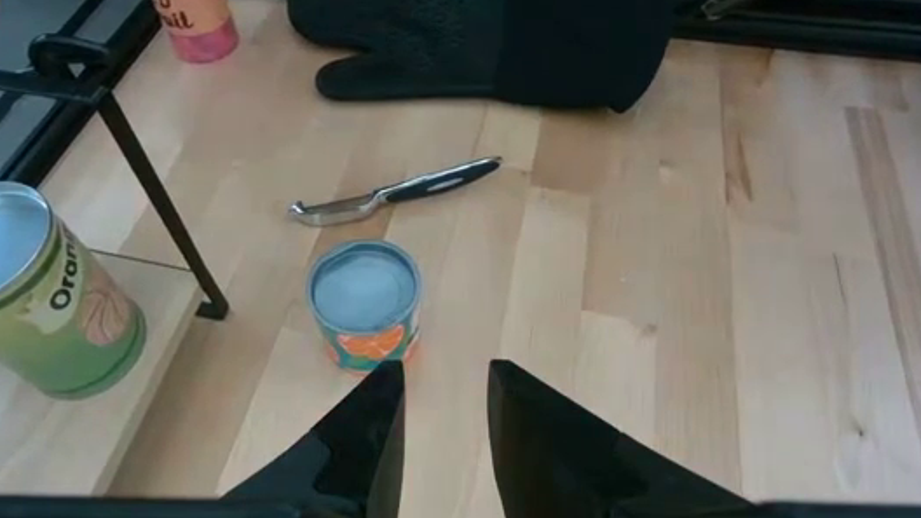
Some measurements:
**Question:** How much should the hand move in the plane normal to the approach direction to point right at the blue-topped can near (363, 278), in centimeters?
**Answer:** left by 2.7 cm and down by 5.4 cm

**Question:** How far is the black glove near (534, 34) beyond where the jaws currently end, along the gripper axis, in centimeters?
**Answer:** 41.5 cm

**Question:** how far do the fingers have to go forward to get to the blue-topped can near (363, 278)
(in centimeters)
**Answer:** 21.4 cm

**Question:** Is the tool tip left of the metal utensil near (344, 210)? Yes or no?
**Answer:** no

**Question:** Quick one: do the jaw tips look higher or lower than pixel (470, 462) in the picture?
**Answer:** higher

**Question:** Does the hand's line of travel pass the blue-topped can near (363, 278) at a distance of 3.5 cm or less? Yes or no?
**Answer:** no

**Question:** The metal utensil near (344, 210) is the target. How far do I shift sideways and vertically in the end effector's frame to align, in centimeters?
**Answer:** left by 4.5 cm and down by 3.5 cm

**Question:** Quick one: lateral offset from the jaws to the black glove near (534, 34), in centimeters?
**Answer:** right by 10.8 cm

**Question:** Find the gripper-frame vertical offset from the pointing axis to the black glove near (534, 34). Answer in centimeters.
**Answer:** up by 9.1 cm

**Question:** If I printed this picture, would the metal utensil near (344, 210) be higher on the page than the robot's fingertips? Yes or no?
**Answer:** yes

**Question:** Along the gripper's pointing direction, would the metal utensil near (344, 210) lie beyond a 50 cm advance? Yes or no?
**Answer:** no

